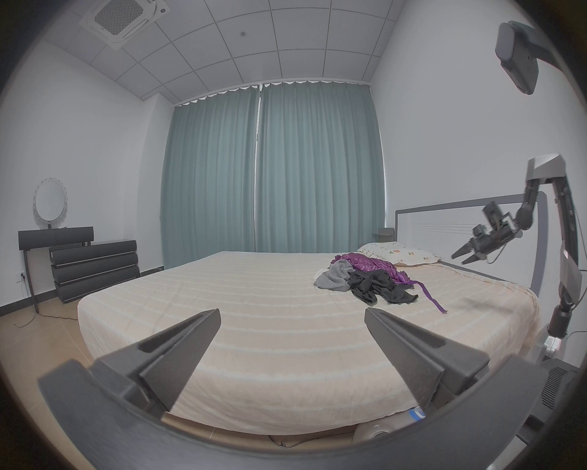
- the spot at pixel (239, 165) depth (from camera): 195.7 cm.
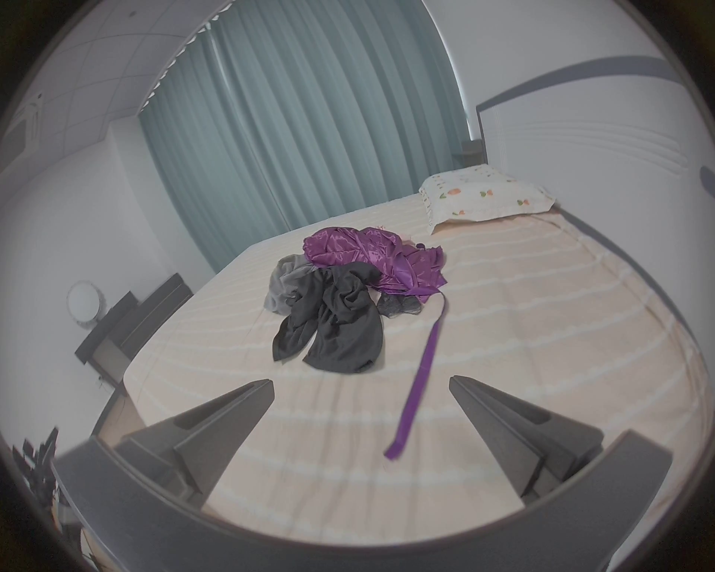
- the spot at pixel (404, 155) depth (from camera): 126.0 cm.
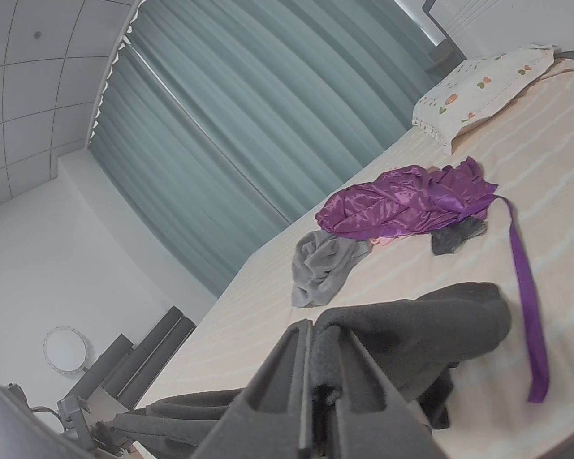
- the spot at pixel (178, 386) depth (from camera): 74.2 cm.
